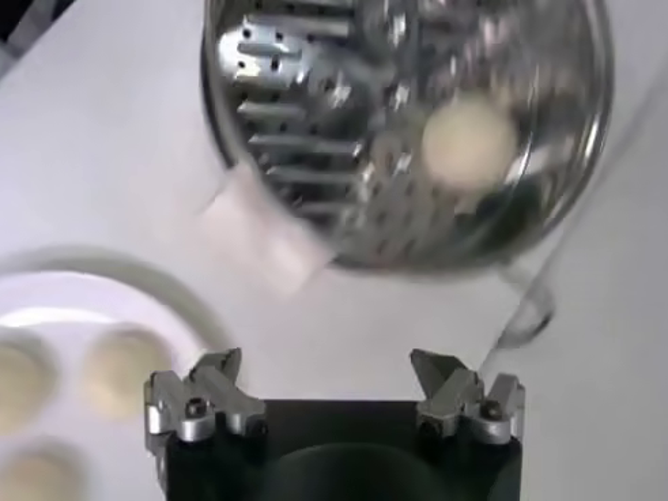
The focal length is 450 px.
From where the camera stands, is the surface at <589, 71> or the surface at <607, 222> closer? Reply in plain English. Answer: the surface at <589, 71>
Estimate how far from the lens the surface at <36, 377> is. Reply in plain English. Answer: That's 40.3 cm.
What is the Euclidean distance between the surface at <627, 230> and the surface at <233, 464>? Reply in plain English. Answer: My estimate is 67.6 cm.
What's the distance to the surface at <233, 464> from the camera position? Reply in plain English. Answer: Estimated at 13.0 cm.
